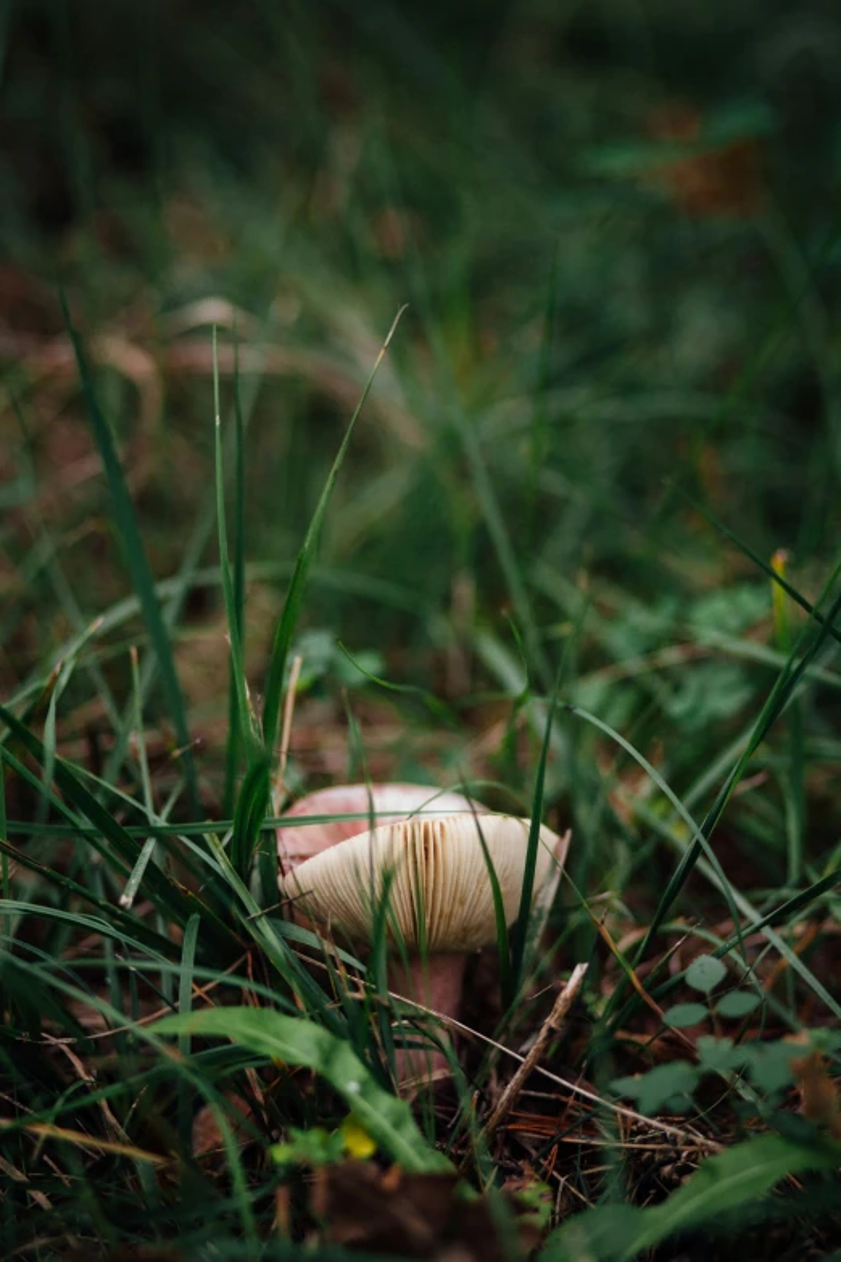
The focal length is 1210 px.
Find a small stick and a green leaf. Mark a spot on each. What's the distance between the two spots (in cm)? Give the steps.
Small stick: at (535, 1051), depth ≈ 30.0 cm
Green leaf: at (305, 569), depth ≈ 31.0 cm
Difference in the image plane ≈ 13.3 cm
Depth difference = 31.0 - 30.0 = 1.0 cm
Distance = √(difference in the image plane² + depth difference²) = √(13.3² + 1.0²) = 13.3 cm
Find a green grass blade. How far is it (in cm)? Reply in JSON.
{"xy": [139, 564], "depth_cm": 32.4}
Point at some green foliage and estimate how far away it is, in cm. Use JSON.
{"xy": [323, 1062], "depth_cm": 27.3}
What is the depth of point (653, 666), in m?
0.458
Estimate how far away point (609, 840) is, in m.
0.403
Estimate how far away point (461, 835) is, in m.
0.312
